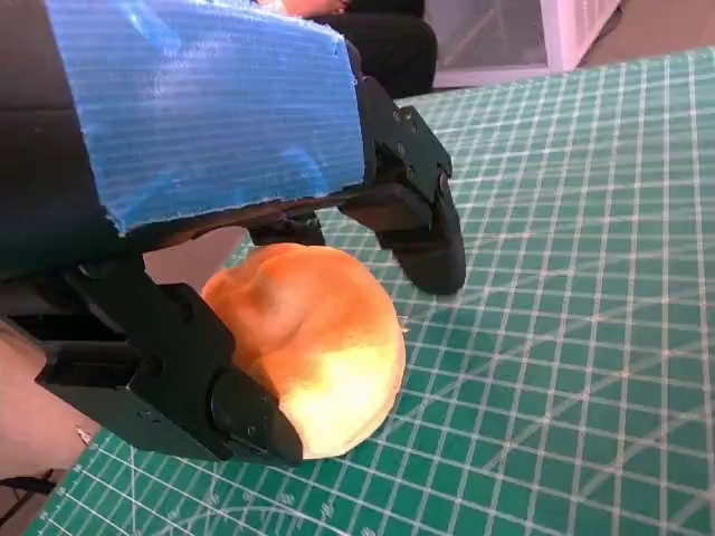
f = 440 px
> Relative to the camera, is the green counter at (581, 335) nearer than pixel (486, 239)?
yes
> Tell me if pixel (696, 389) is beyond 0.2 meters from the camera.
no
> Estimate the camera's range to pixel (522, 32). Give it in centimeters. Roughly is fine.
136 centimeters or so.
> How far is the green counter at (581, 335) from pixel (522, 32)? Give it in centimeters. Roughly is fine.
Approximately 150 centimeters.
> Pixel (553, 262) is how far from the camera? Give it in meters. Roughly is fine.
Estimated at 0.17 meters.
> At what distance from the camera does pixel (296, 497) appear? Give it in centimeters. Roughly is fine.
It's 15 centimeters away.
